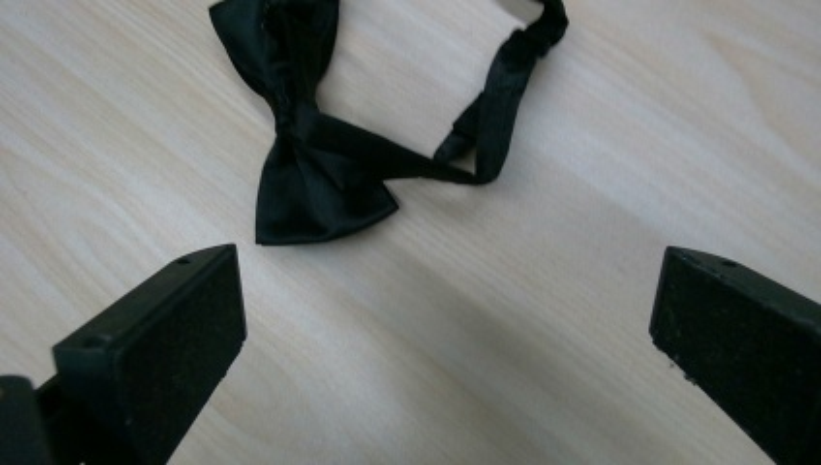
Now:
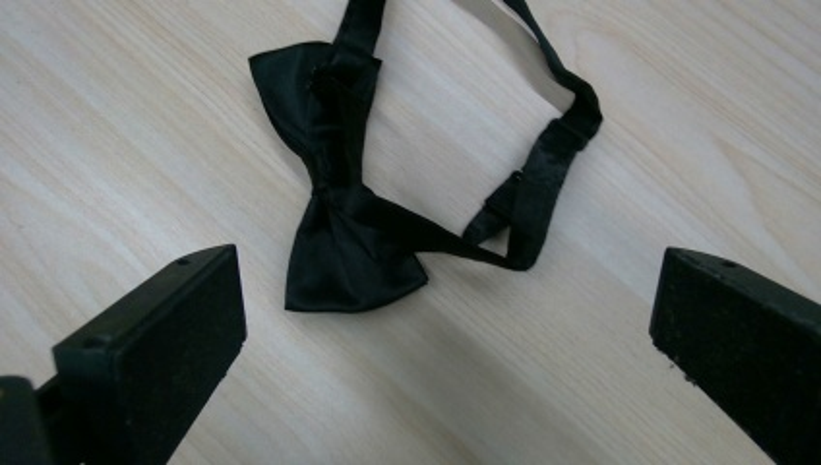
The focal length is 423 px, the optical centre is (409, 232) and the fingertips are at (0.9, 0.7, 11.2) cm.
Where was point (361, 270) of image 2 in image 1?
[328, 201]
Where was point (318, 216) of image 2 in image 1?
[283, 151]
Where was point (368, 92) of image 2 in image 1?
[328, 28]
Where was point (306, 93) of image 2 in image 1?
[262, 33]
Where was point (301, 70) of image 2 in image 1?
[258, 12]
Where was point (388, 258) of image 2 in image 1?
[355, 188]
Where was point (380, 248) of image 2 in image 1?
[347, 179]
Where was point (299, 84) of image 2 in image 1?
[256, 26]
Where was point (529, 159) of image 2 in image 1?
[490, 73]
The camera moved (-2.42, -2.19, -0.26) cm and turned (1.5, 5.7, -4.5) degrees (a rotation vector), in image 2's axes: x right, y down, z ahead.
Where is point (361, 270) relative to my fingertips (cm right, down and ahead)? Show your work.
Same point in image 1: (328, 201)
Lens distortion: small
Without the rotation = (328, 201) rotated by (-1.5, -5.7, 4.5) degrees = (286, 203)
Shift in x = 286 - 361 = -75 px
Pixels from centre = 286 - 409 = -123 px
Depth = (focal length * move right - pixels from centre * move ahead) / shift = (423 * (-2.42) - (-123) * (-0.26)) / (-75) = (-1023.66 - 31.98) / (-75) = -1055.64 / (-75) = 14.1 cm
Right of the camera = (x - centre x) * depth / focal length = (361 - 409) * 14.1 / 423 = -1.6 cm
Down from the camera = (y - centre y) * depth / focal length = (270 - 232) * 14.1 / 423 = 1.3 cm
Offset = (right, down, depth) - fingertips = (-1.6, 1.3, 14.1) - (0.9, 0.7, 11.2) = (-2.5, 0.6, 2.9) cm
Would the fingertips close on that exact spot? no
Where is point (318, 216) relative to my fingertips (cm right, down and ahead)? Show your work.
Same point in image 1: (283, 151)
Lens distortion: small
Without the rotation = (283, 151) rotated by (-1.5, -5.7, 4.5) degrees = (243, 148)
Shift in x = 243 - 318 = -75 px
Pixels from centre = 243 - 409 = -166 px
Depth = (focal length * move right - pixels from centre * move ahead) / shift = (423 * (-2.42) - (-166) * (-0.26)) / (-75) = (-1023.66 - 43.16) / (-75) = -1066.82 / (-75) = 14.2 cm
Right of the camera = (x - centre x) * depth / focal length = (318 - 409) * 14.2 / 423 = -3.1 cm
Down from the camera = (y - centre y) * depth / focal length = (216 - 232) * 14.2 / 423 = -0.5 cm
Offset = (right, down, depth) - fingertips = (-3.1, -0.5, 14.2) - (0.9, 0.7, 11.2) = (-4.0, -1.2, 3.0) cm
Would the fingertips close on that exact spot? no
